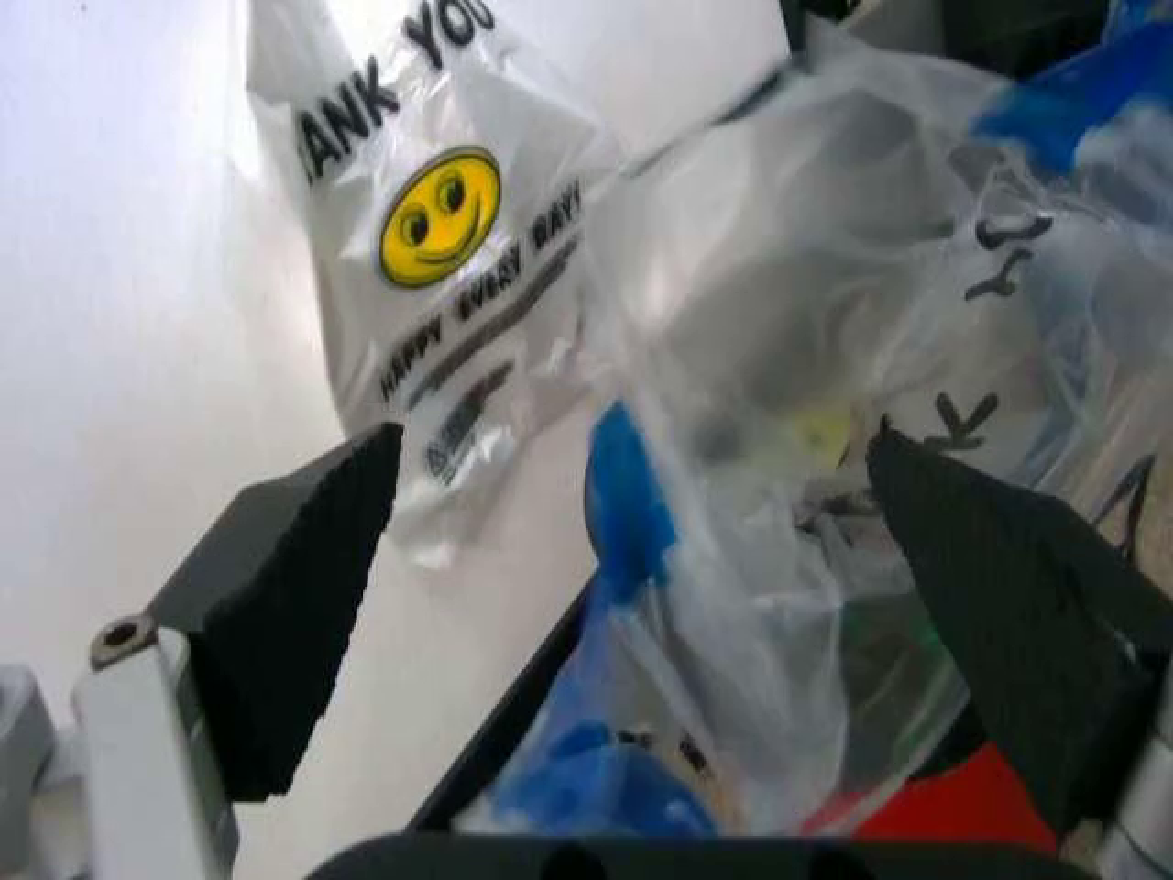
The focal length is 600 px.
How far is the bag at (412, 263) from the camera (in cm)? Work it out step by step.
Physical size ≈ 21.6 cm
Edge pixels: (318, 290), (581, 216)
Size in pixels = √((581 - 318)² + (290 - 216)²) = 273 px
Distance = focal length · physical size / size in pixels = 600 · 21.6 / 273 = 47.5 cm
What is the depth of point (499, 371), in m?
0.515
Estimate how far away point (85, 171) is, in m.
0.363
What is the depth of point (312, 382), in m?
0.450
